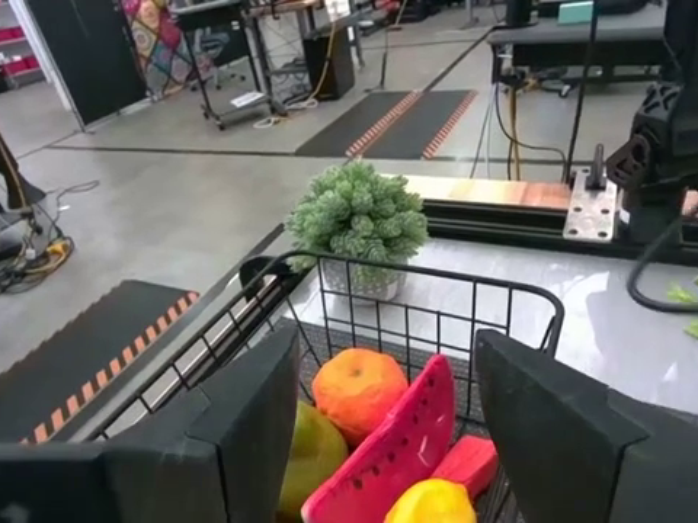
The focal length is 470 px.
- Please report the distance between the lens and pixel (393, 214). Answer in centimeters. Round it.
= 46
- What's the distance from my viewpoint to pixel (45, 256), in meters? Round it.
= 2.53
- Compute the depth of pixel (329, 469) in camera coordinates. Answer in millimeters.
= 301
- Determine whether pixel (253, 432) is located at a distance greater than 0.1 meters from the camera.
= Nope.
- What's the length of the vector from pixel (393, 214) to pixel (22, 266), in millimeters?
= 2685
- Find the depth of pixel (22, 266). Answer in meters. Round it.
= 2.47
